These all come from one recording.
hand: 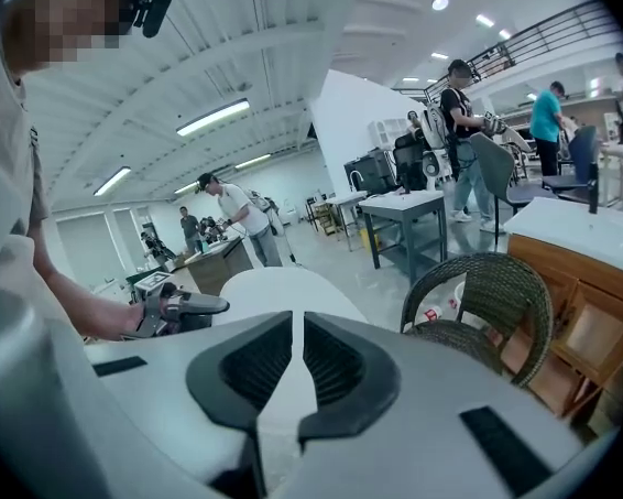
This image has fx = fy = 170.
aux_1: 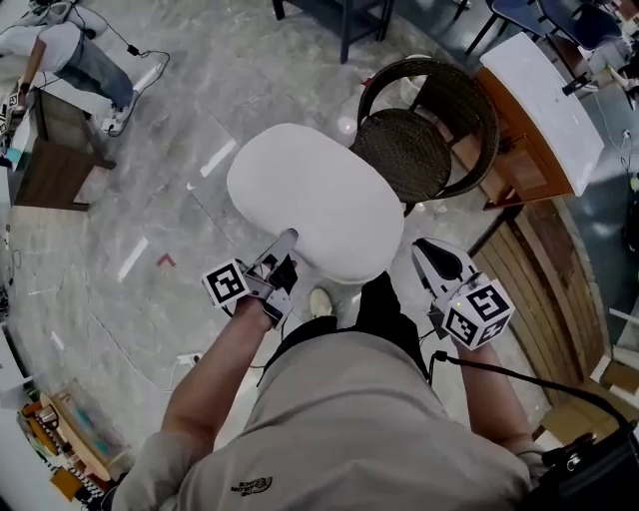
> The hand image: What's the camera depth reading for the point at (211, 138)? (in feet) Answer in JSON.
{"answer_ft": 9.4}
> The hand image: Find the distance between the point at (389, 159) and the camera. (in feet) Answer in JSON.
{"answer_ft": 8.0}
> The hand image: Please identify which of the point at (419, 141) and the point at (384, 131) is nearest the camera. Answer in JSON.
{"answer": "point at (419, 141)"}
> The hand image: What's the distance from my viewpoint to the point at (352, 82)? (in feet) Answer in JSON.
{"answer_ft": 9.6}
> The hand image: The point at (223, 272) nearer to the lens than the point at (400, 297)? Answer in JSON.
{"answer": false}
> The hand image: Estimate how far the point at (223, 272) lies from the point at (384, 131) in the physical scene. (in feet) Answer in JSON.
{"answer_ft": 14.5}
